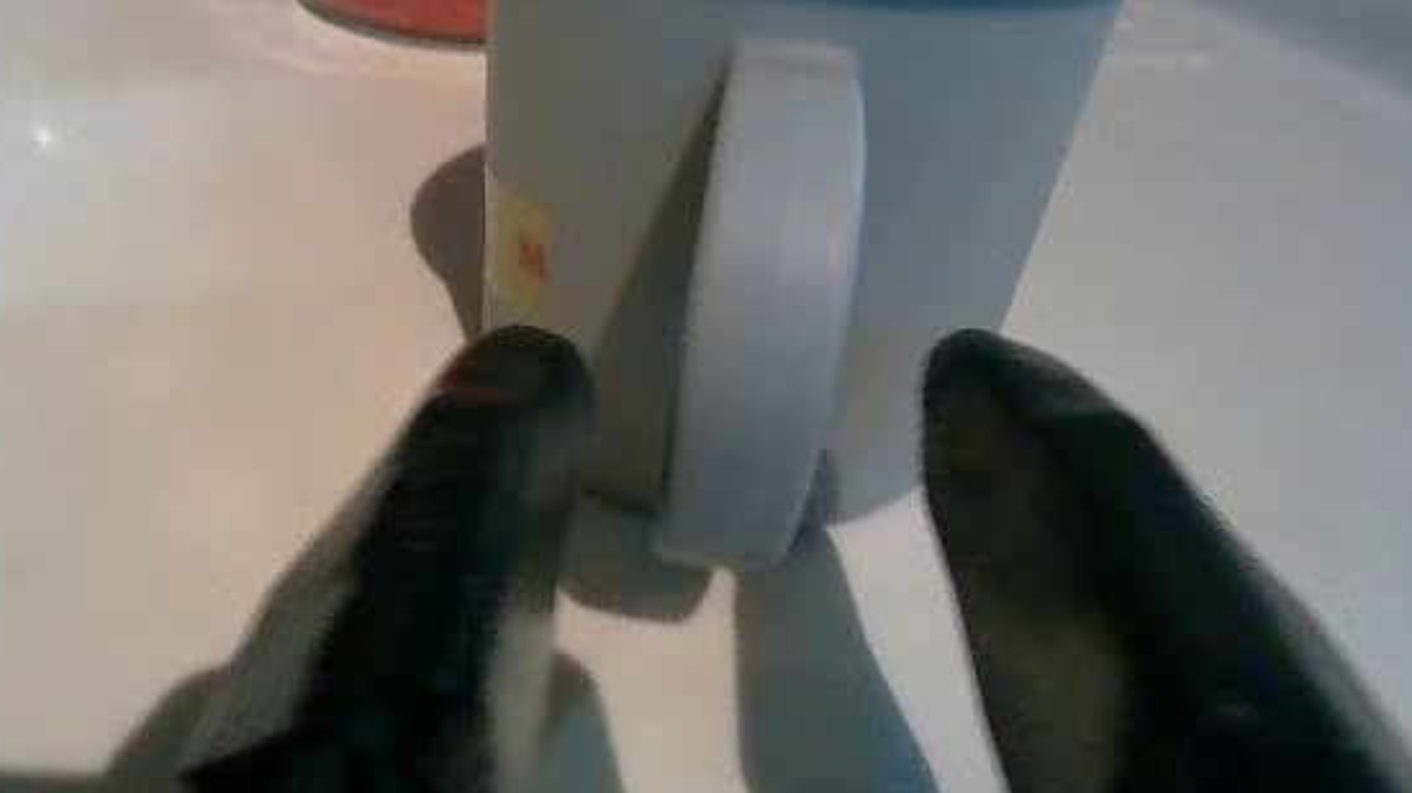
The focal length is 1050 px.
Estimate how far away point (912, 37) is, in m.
0.107
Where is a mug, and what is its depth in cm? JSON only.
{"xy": [797, 42], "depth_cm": 10.7}
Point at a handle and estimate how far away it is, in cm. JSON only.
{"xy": [768, 309], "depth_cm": 8.9}
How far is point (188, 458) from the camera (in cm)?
14.6
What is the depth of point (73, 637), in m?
0.121
